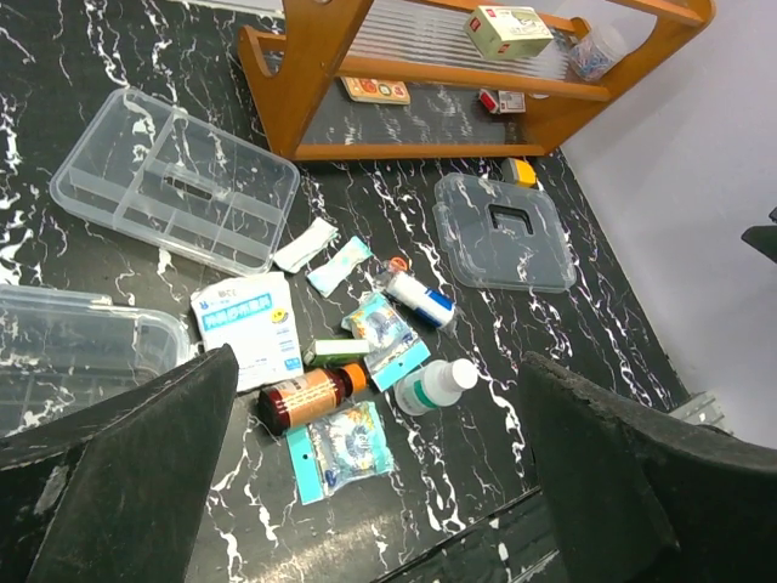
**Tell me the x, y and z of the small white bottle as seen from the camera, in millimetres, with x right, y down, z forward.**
(52, 90, 463)

